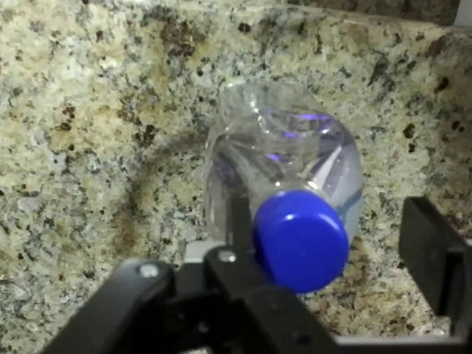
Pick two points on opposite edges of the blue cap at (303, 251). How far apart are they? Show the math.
Actual size ~ 3.1 cm
Edge pixels: (286, 191), (315, 290)
Apparent size = sqrt((315 - 286)**2 + (290 - 191)**2) = 103 px
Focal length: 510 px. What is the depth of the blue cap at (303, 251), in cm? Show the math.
Depth = focal length * actual size / apparent size = 510 * 3.1 / 103 = 15.3 cm
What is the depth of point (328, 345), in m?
0.09
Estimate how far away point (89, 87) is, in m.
0.31
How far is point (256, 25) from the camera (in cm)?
30.2
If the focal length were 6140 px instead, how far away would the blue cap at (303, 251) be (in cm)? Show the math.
Depth = focal length * actual size / apparent size = 6140 * 3.1 / 103 = 184.8 cm
